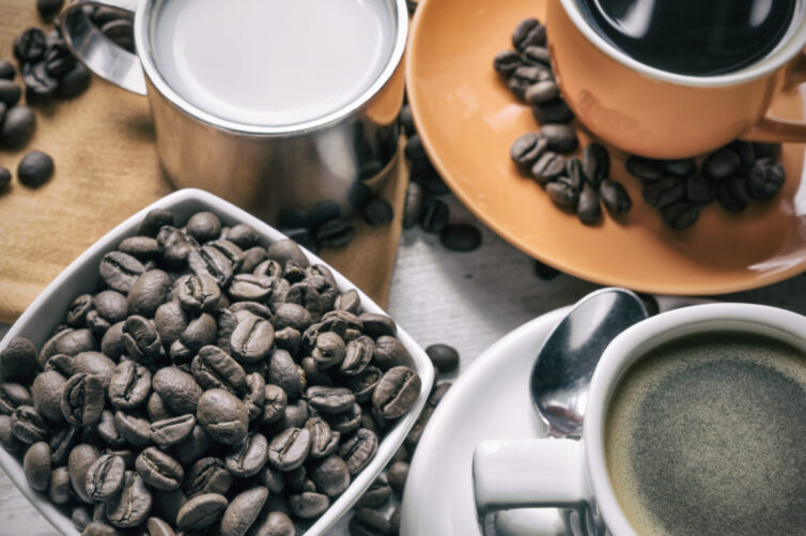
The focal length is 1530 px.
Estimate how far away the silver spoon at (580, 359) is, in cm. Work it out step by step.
Opposite edges: (630, 291), (548, 435)
Physical size across the view ≈ 3.9 cm
Size in pixels = sqrt((630 - 548)^2 + (435 - 291)^2) = 166 px
Distance from the camera = focal length * physical size / size in pixels = 1530 * 3.9 / 166 = 35.9 cm
